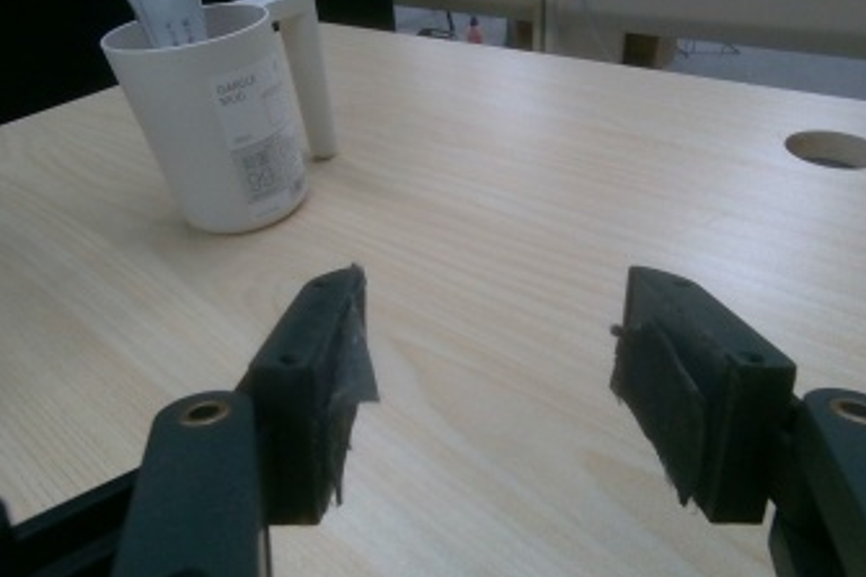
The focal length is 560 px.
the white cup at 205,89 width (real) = 6.9 centimetres
